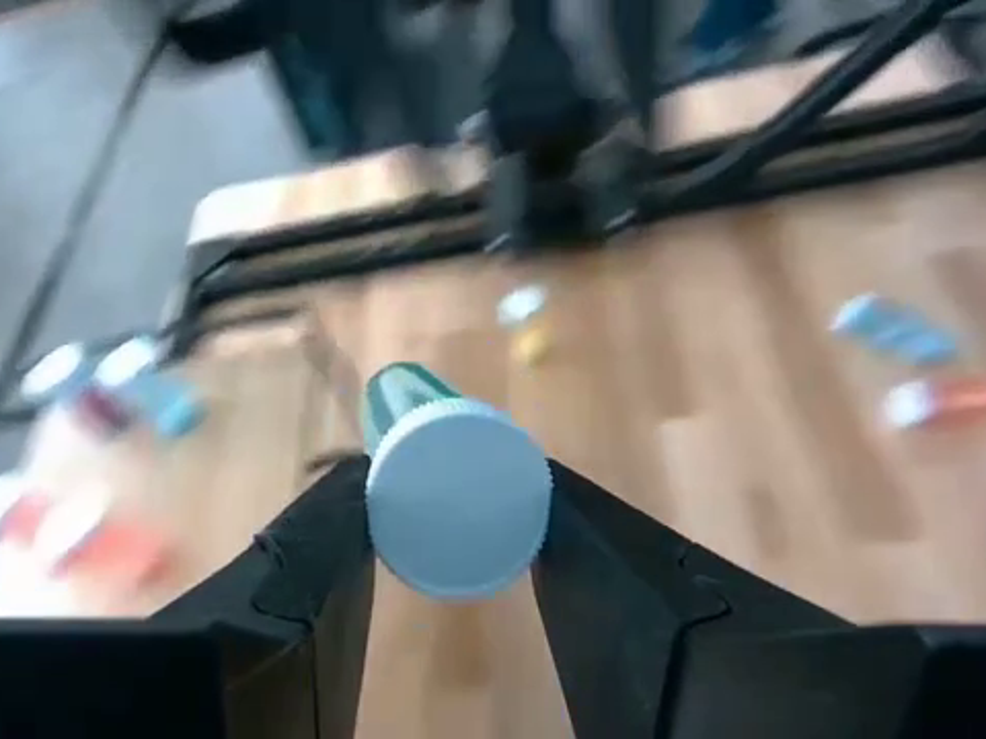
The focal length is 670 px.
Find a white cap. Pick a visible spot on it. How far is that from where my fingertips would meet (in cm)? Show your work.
Where the fingertips would meet: at (462, 491), depth ≈ 11.0 cm
White cap: at (459, 493), depth ≈ 8.9 cm
Ahead = object depth − fingertip depth = 8.9 − 11.0 = -2.1 cm
Right of the fingertips ≈ -0.2 cm
Down from the fingertips ≈ -0.3 cm
Distance = √(ahead² + right² + down²) = √((-2.1)² + (-0.2)² + (-0.3)²) = 2.1 cm
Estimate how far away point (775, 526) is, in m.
0.414
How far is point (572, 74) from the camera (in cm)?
50.5
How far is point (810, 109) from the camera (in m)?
0.499
